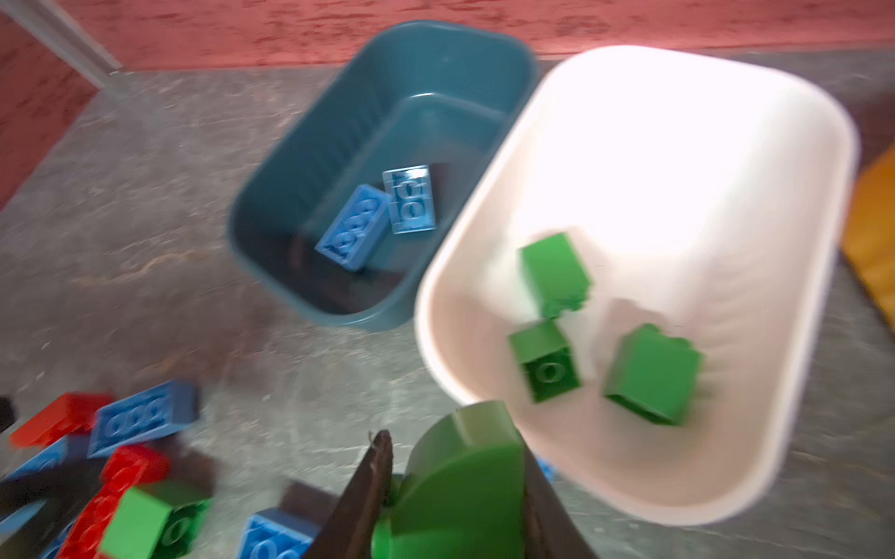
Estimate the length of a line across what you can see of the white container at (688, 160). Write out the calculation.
True span: about 24.4 cm
Edges: (575, 480), (683, 53)
Apparent span = sqrt((683 - 575)^2 + (480 - 53)^2) = 440 px
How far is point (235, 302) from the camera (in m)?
0.283
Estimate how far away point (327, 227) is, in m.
0.289
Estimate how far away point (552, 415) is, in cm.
19.4
